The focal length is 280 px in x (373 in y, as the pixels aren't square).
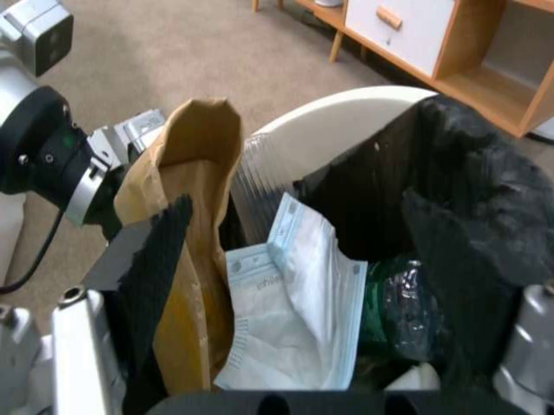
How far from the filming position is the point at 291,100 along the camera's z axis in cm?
117.9

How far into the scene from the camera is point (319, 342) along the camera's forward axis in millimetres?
178

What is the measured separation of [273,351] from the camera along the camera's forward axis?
18.7 centimetres

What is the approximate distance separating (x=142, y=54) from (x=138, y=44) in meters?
0.101

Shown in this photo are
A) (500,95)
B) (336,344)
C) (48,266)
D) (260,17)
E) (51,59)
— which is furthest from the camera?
(260,17)

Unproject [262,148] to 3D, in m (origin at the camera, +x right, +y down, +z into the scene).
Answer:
(-0.015, -0.042, 0.268)

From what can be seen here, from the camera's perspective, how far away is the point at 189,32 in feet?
5.103

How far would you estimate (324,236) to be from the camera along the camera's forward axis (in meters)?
0.207

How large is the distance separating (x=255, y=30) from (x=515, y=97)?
1.275m

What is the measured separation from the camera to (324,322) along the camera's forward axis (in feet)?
0.592

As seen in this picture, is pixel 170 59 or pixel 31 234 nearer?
pixel 31 234

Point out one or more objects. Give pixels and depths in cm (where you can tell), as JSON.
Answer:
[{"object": "green bottle", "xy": [398, 306]}, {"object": "brown paper carton", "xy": [197, 173]}, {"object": "crumpled white tissue", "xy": [294, 300], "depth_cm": 19.0}]

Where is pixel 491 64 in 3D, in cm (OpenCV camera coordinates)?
(82.5, -41.1, 107.4)

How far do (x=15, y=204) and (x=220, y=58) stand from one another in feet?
3.126

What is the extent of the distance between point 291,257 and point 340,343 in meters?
0.053

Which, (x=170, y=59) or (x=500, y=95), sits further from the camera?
(x=170, y=59)

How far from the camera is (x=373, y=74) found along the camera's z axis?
1.375 m

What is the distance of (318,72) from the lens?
4.446 ft
